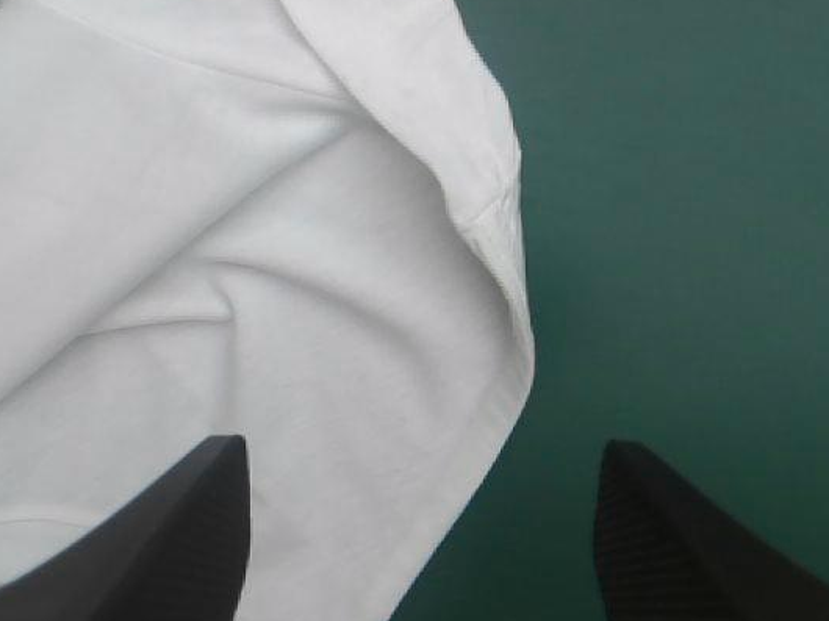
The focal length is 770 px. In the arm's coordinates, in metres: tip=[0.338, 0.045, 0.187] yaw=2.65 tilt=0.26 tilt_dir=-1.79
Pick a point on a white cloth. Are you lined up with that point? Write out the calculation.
White cloth: at (216, 177)
Where the gripper would land: (443, 358)
Offset right in the picture: about -0.067 m
Offset up in the picture: about 0.051 m
Picture right, in the arm's axes = (cos(yaw), sin(yaw)) = (cos(2.65), sin(2.65)) = (-0.882, 0.472)
Picture up, in the arm's axes = (-sin(yaw), cos(yaw)) = (-0.472, -0.882)
Move = offset right * picture right + offset up * picture up = -0.067 * (-0.882, 0.472) + 0.051 * (-0.472, -0.882) = (0.035, -0.077) m
New position = tip + move = (0.338, 0.045) + (0.035, -0.077) = (0.373, -0.032) m
Distance to move = sqrt(0.035^2 + (-0.077)^2) = 0.085 m
Lined up (within 0.02 m)? 0.085 >= 0.02, so no
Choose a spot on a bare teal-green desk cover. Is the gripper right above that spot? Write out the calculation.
Bare teal-green desk cover: at (714, 100)
Where the gripper would land: (443, 358)
Offset right in the picture: about 0.074 m
Offset up in the picture: about 0.076 m
Picture right, in the arm's axes = (cos(yaw), sin(yaw)) = (cos(2.65), sin(2.65)) = (-0.882, 0.472)
Picture up, in the arm's axes = (-sin(yaw), cos(yaw)) = (-0.472, -0.882)
Move = offset right * picture right + offset up * picture up = 0.074 * (-0.882, 0.472) + 0.076 * (-0.472, -0.882) = (-0.101, -0.032) m
New position = tip + move = (0.338, 0.045) + (-0.101, -0.032) = (0.237, 0.013) m
Distance to move = sqrt((-0.101)^2 + (-0.032)^2) = 0.106 m
Lined up (within 0.02 m)? 0.106 >= 0.02, so no
